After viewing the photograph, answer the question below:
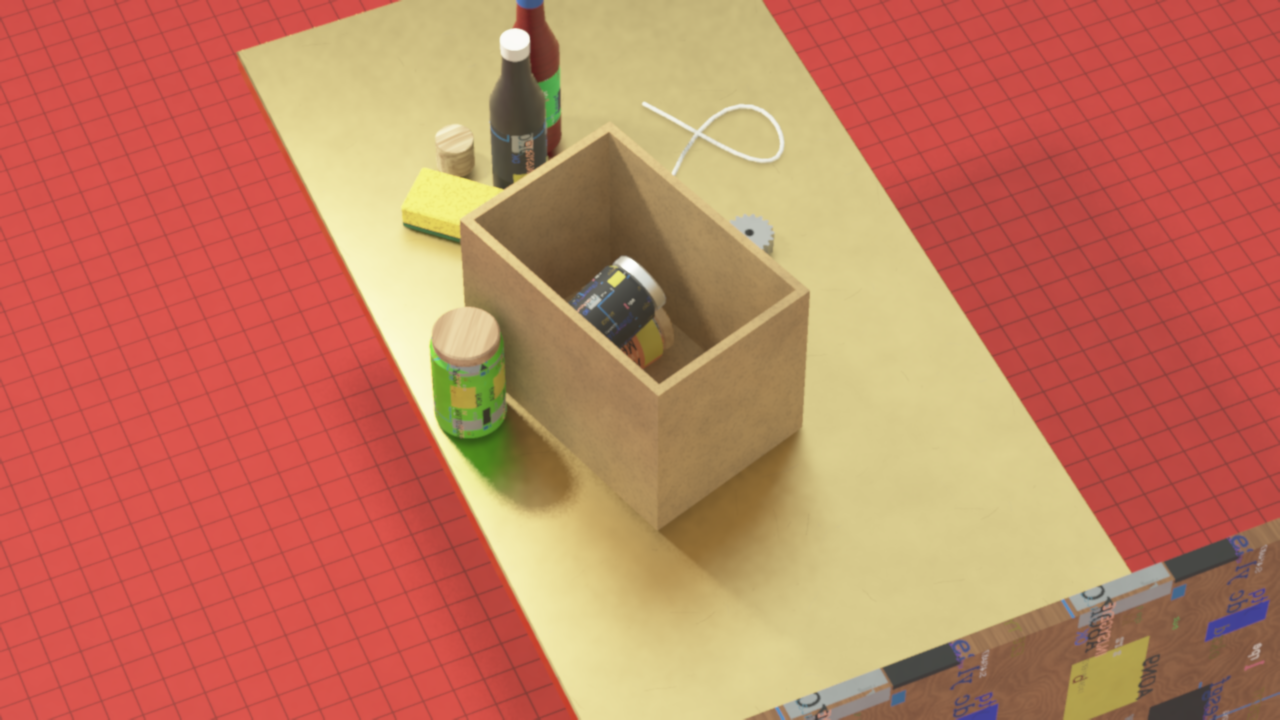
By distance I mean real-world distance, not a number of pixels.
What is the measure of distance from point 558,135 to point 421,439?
709mm

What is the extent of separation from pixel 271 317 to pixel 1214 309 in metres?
1.219

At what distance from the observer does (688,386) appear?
3.543 metres

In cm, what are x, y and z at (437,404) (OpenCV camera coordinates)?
(-20.7, 4.6, 373.4)

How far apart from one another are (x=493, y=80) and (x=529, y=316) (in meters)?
0.505

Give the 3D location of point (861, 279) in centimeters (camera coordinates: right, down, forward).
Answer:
(23.6, -8.6, 389.1)

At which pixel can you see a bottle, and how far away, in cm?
(516, 114), 384.2 cm

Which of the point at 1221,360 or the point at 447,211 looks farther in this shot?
the point at 1221,360

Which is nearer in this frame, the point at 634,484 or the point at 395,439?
the point at 634,484

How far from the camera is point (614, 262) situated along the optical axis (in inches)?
152.78

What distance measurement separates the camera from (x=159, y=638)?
4.403 m

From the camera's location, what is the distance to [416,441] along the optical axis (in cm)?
459.0

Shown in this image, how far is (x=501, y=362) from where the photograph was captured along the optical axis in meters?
3.693

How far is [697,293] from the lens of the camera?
12.360ft

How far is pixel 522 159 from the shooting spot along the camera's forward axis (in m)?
3.894

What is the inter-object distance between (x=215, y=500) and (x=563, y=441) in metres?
0.908

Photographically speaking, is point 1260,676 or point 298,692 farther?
point 298,692

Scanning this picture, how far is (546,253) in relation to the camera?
3788mm
